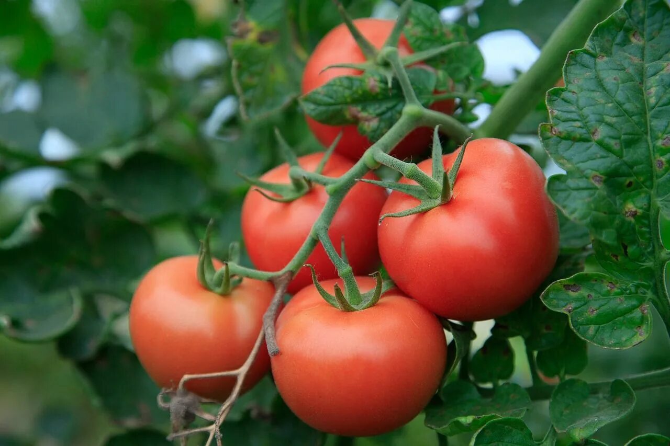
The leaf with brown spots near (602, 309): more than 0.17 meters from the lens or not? yes
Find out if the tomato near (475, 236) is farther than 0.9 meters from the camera no
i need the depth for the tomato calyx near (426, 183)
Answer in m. approx. 0.389 meters
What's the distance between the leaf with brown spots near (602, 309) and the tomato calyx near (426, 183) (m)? approx. 0.085 meters
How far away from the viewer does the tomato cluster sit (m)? approx. 0.398 meters
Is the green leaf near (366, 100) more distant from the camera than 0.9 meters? no
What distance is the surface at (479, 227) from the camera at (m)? approx. 0.385 meters
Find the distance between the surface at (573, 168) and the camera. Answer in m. approx. 0.385 meters
